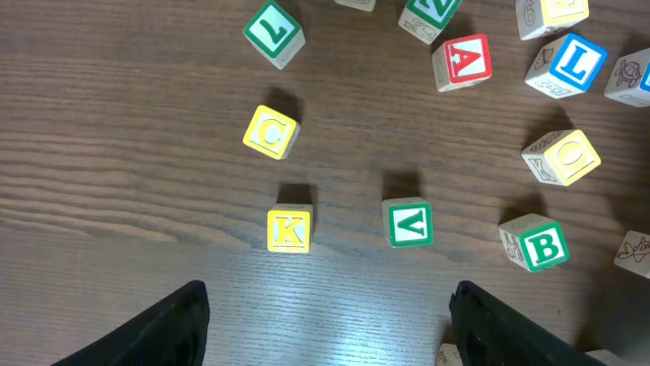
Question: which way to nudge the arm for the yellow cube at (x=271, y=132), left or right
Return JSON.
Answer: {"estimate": "left"}

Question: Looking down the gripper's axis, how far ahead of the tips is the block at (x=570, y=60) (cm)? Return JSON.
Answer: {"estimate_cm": 16.3}

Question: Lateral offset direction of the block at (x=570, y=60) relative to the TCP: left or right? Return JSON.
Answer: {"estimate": "right"}

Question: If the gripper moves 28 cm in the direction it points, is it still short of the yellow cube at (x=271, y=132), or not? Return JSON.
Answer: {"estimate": false}

